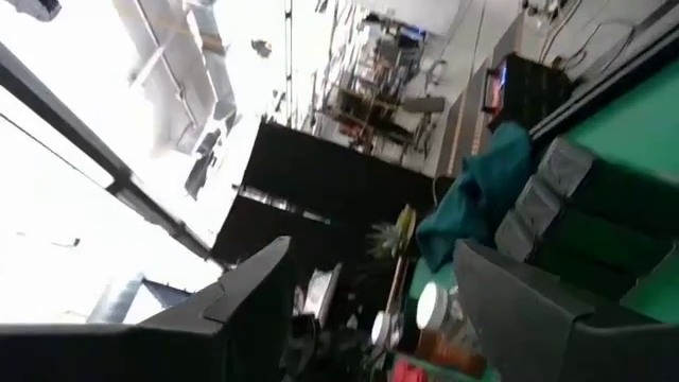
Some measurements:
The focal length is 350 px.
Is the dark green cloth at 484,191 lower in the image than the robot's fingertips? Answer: No.
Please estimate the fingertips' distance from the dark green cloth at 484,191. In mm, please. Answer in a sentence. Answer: Distance from the claw tips to the dark green cloth at 484,191 is estimated at 363 mm.
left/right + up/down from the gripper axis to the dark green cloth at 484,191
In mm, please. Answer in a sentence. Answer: The in-plane displacement from the gripper axis to the dark green cloth at 484,191 amounts to 165 mm to the right and 94 mm down.
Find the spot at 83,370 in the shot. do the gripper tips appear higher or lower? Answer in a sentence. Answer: The gripper tips are higher in the shot.
